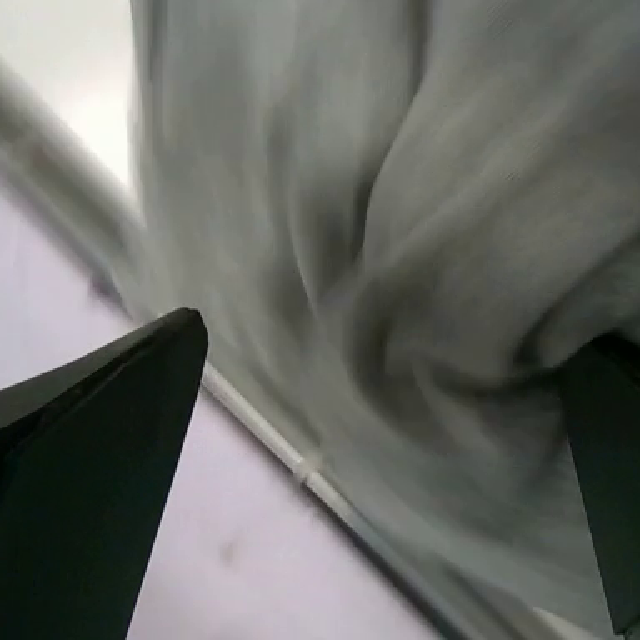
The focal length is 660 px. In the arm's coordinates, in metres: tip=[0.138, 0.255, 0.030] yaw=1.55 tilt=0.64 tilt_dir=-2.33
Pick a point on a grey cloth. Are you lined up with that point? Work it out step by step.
Grey cloth: at (490, 105)
Going straight down, the gripper lands at: (388, 314)
Error right in the picture ≈ 0.022 m
Error up in the picture ≈ 0.051 m
Picture right, in the arm's axes = (cos(yaw), sin(yaw)) = (cos(1.55), sin(1.55)) = (0.021, 1.000)
Picture up, in the arm's axes = (-sin(yaw), cos(yaw)) = (-1.000, 0.021)
Move = error right × picture right + error up × picture up = 0.022 × (0.021, 1.000) + 0.051 × (-1.000, 0.021) = (-0.051, 0.023) m
New position = tip + move = (0.138, 0.255) + (-0.051, 0.023) = (0.087, 0.278) m
Distance to move = √((-0.051)² + 0.023²) = 0.056 m
Lined up (within 0.02 m)? 0.056 ≥ 0.02, so no
